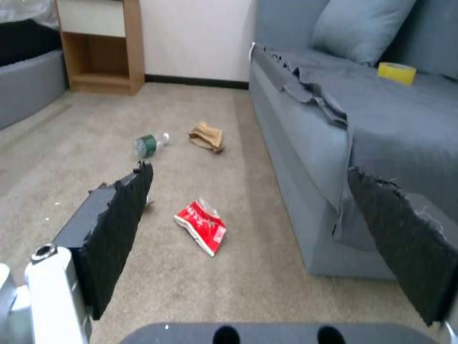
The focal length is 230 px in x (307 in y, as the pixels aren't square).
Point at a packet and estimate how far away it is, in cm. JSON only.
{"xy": [201, 226], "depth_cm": 68.6}
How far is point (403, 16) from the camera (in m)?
1.007
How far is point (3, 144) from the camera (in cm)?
95.7
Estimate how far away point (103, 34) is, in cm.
140.6
